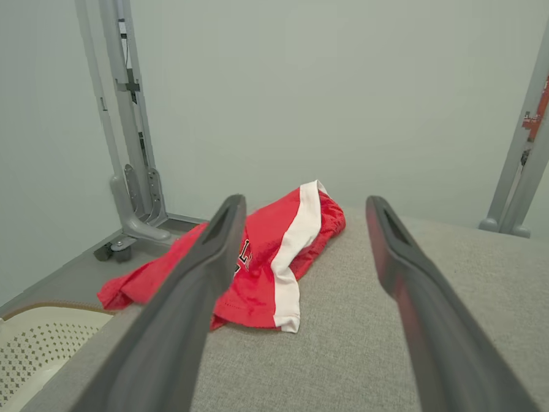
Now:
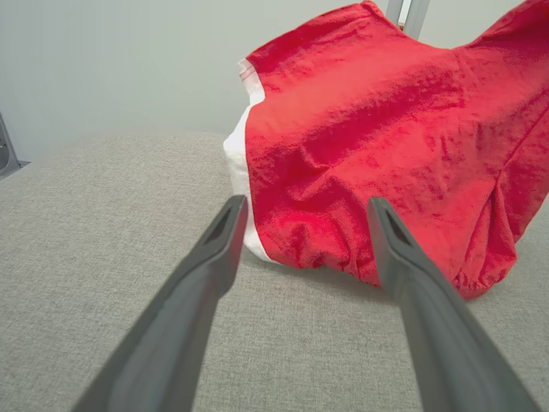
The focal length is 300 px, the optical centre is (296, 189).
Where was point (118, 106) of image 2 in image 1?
[253, 170]
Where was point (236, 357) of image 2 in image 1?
out of view
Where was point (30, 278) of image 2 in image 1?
[239, 382]
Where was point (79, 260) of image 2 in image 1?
[279, 366]
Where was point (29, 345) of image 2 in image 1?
out of view
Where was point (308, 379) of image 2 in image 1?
out of view
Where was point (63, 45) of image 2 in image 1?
[215, 120]
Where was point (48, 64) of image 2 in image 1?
[200, 135]
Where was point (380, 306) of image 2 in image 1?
out of view
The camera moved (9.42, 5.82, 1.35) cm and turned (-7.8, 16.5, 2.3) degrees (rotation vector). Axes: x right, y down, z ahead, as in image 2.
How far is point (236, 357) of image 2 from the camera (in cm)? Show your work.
Same point in image 1: out of view, so can't triangulate
Depth by eye ≈ 19.6 cm
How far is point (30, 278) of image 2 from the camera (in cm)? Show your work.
Same point in image 1: (239, 382)
Lens distortion: too large to triangulate
Depth by eye ≈ 22.2 cm
